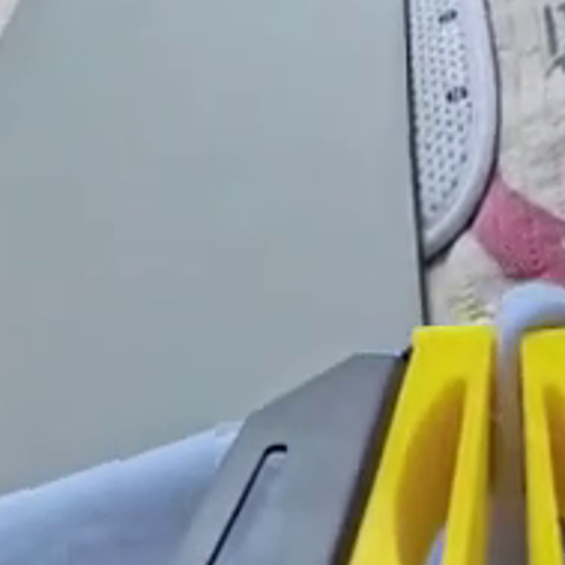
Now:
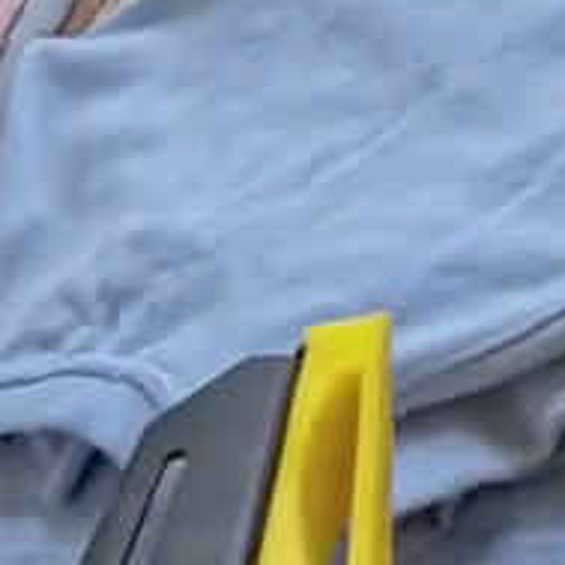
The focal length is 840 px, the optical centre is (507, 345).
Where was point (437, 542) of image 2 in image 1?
out of view
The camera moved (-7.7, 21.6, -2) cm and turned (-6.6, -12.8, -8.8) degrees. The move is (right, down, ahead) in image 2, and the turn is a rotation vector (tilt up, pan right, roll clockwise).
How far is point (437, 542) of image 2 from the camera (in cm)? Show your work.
In image 1: out of view, so can't triangulate
Estimated depth ~ 22.8 cm
